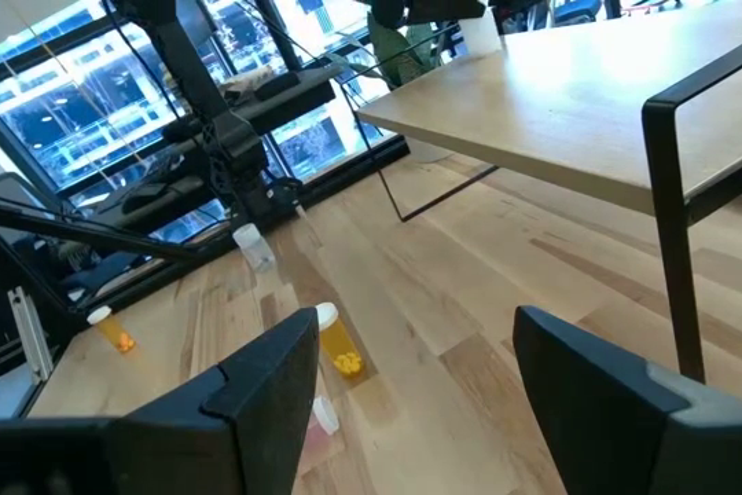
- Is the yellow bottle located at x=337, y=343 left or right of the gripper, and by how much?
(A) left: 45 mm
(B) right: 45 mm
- A
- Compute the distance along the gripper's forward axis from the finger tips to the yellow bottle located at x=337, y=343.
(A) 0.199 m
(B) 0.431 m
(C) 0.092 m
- A
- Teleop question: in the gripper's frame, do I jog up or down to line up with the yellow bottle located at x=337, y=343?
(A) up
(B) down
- B
